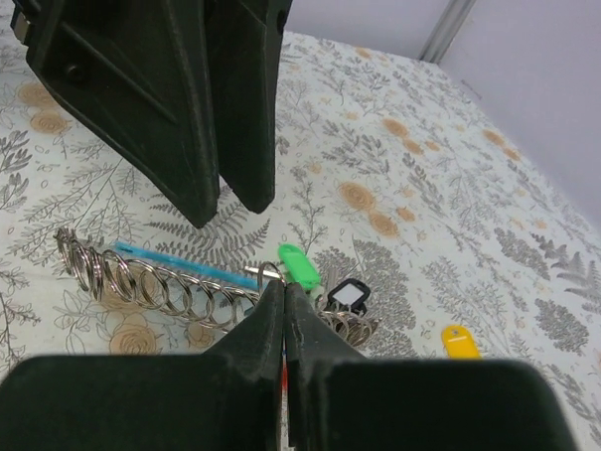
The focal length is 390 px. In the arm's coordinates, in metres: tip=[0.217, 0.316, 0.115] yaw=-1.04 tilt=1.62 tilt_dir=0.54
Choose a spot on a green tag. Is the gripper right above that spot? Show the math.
Green tag: at (304, 273)
Spot straight below the gripper: (228, 397)
Error right in the image ≈ 0.044 m
Error up in the image ≈ 0.091 m
Image right, in the arm's axes = (cos(yaw), sin(yaw)) = (cos(-1.04), sin(-1.04)) = (0.506, -0.862)
Image up, in the arm's axes = (-sin(yaw), cos(yaw)) = (0.862, 0.506)
Move = error right * image right + error up * image up = 0.044 * (0.506, -0.862) + 0.091 * (0.862, 0.506) = (0.101, 0.008) m
New position = tip + move = (0.217, 0.316) + (0.101, 0.008) = (0.318, 0.324) m
Distance to move = sqrt(0.101^2 + 0.008^2) = 0.101 m
Lined up (within 0.02 m)? 0.101 >= 0.02, so no
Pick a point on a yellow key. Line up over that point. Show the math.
Yellow key: at (458, 342)
Spot straight below the gripper: (228, 397)
Error right in the image ≈ 0.173 m
Error up in the image ≈ 0.060 m
Image right, in the arm's axes = (cos(yaw), sin(yaw)) = (cos(-1.04), sin(-1.04)) = (0.506, -0.862)
Image up, in the arm's axes = (-sin(yaw), cos(yaw)) = (0.862, 0.506)
Move = error right * image right + error up * image up = 0.173 * (0.506, -0.862) + 0.060 * (0.862, 0.506) = (0.139, -0.119) m
New position = tip + move = (0.217, 0.316) + (0.139, -0.119) = (0.356, 0.197) m
Distance to move = sqrt(0.139^2 + (-0.119)^2) = 0.183 m
Already lined up (within 0.02 m)? 0.183 >= 0.02, so no
